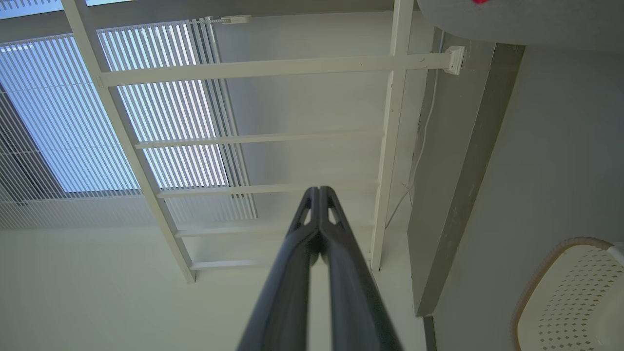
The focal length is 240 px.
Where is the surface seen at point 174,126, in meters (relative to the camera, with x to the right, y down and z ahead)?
(-0.490, -0.175, 0.850)

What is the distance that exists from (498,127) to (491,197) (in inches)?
7.09

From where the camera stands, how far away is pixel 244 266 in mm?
1080

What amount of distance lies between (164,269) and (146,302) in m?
0.141

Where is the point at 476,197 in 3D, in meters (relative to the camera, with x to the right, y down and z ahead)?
(0.475, 0.065, 0.674)

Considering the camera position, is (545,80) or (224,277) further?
(224,277)

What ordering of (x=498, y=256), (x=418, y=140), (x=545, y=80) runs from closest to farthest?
(x=545, y=80), (x=498, y=256), (x=418, y=140)

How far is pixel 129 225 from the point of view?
118.3 cm

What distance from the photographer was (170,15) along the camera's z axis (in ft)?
2.196

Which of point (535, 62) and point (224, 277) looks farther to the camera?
point (224, 277)

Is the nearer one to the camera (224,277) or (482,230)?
(482,230)

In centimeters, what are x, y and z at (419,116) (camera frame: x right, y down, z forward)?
(38.2, -20.3, 83.0)

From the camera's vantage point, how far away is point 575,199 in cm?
40.3

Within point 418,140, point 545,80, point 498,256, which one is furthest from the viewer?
point 418,140

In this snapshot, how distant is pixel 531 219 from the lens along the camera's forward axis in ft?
1.639

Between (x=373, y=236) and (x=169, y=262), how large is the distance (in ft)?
3.075

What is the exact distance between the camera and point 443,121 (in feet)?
2.220

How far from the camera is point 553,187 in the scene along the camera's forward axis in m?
0.445

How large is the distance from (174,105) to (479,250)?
3.505 feet

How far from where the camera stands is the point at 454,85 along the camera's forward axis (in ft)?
2.020

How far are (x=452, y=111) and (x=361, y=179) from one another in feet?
1.305

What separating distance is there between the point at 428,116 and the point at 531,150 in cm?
30.9

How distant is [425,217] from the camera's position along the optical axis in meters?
0.832
